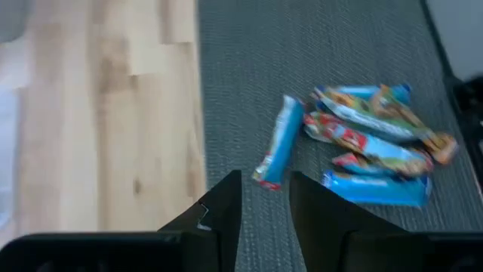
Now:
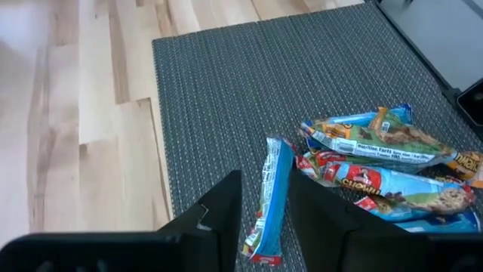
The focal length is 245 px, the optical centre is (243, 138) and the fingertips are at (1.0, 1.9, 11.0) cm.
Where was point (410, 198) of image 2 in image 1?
[383, 160]
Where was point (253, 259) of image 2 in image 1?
[260, 183]
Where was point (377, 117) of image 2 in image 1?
[378, 93]
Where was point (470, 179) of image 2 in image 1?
[436, 154]
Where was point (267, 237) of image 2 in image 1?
[273, 169]
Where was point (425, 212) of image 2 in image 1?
[392, 172]
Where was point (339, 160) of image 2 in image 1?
[338, 122]
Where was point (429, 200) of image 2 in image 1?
[397, 164]
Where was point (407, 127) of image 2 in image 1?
[400, 105]
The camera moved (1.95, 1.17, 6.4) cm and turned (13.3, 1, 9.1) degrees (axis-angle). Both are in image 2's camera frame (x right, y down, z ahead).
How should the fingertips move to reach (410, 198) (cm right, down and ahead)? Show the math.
Same point in image 1: (383, 160)
Lens distortion: small
Corrected for the turn = (383, 160) rotated by (-13.3, -1, -9.1) degrees = (389, 195)
Shift in x = 389 - 410 = -21 px
Pixels from centre = 389 - 243 = 146 px
Depth = (focal length × move right - pixels from centre × move ahead) / shift = (245 × 1.95 - 146 × 6.4) / (-21) = (477.75 - 934.4) / (-21) = -456.65 / (-21) = 21.7 cm
Right of the camera = (x - centre x) × depth / focal length = (410 - 243) × 21.7 / 245 = 14.8 cm
Down from the camera = (y - centre y) × depth / focal length = (198 - 138) × 21.7 / 245 = 5.3 cm
Offset = (right, down, depth) - fingertips = (14.8, 5.3, 21.7) - (1.0, 1.9, 11.0) = (13.8, 3.4, 10.7) cm
Is that point where the fingertips would close? no
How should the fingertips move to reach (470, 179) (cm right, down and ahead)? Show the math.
Same point in image 1: (436, 154)
Lens distortion: small
Corrected for the turn = (436, 154) rotated by (-13.3, -1, -9.1) degrees = (439, 181)
Shift in x = 439 - 470 = -31 px
Pixels from centre = 439 - 243 = 196 px
Depth = (focal length × move right - pixels from centre × move ahead) / shift = (245 × 1.95 - 196 × 6.4) / (-31) = (477.75 - 1254.4) / (-31) = -776.65 / (-31) = 25.1 cm
Right of the camera ≈ 23.6 cm
Down from the camera ≈ 4.2 cm
Offset = (right, down, depth) - fingertips = (23.6, 4.2, 25.1) - (1.0, 1.9, 11.0) = (22.6, 2.3, 14.1) cm
Is that point where the fingertips would close? no
